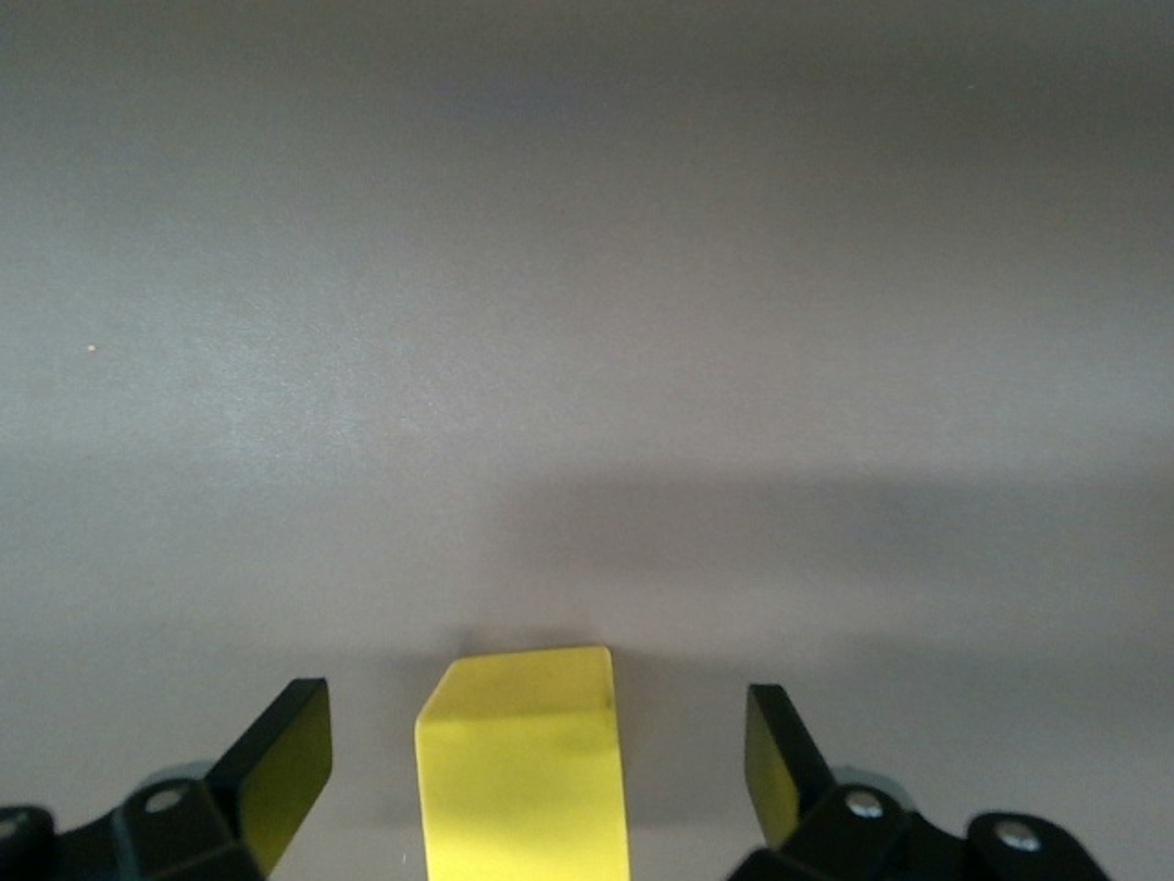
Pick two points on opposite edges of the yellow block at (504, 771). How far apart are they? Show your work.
Physical size ~ 4.8 cm
Opposite edges: (419, 778), (620, 762)
Apparent size = sqrt((620 - 419)**2 + (778 - 762)**2) = 202 px
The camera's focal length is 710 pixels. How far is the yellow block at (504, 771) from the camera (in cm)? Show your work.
Depth = focal length * physical size / apparent size = 710 * 4.8 / 202 = 16.9 cm
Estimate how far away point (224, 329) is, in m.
0.21
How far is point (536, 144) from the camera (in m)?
0.21
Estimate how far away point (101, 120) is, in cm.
21.4
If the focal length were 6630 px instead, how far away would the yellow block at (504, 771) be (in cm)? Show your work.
Depth = focal length * physical size / apparent size = 6630 * 4.8 / 202 = 157.5 cm
